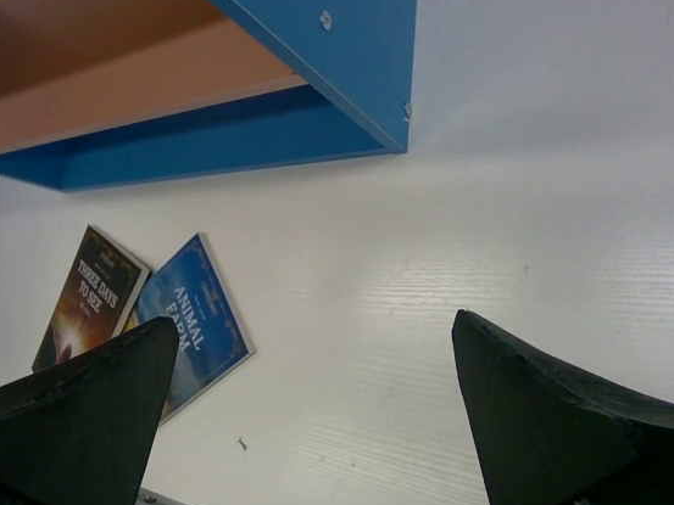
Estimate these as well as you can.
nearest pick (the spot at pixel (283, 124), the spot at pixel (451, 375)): the spot at pixel (451, 375)
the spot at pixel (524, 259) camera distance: 34 centimeters
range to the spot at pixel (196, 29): 34 centimeters
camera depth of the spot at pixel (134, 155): 57 centimeters
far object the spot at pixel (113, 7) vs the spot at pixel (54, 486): the spot at pixel (113, 7)
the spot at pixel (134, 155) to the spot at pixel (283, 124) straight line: 22 centimeters
